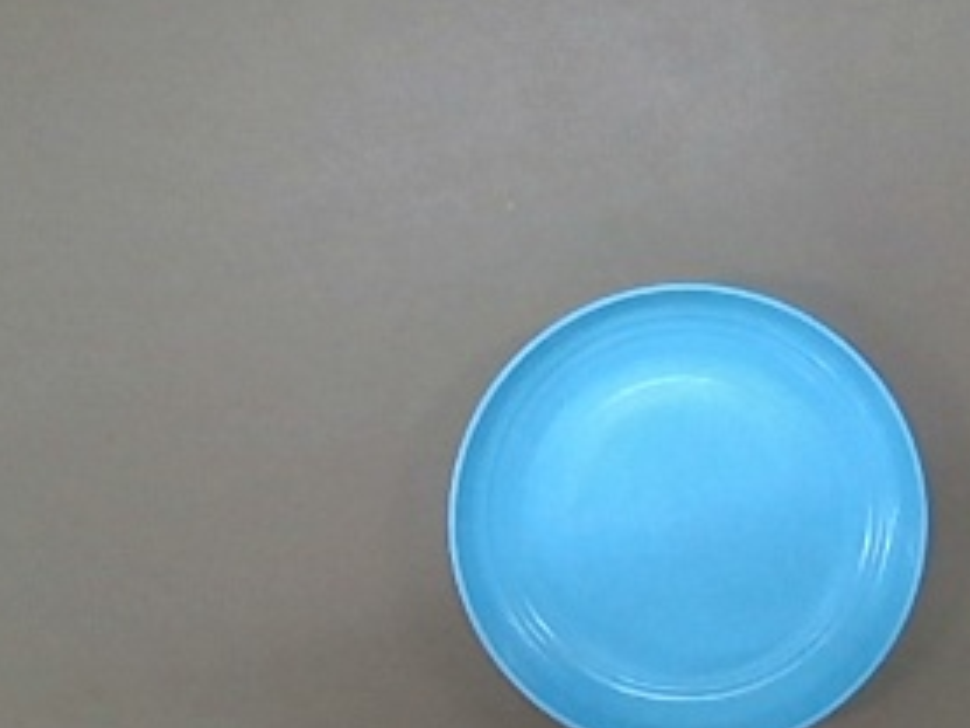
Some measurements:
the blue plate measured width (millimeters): 194
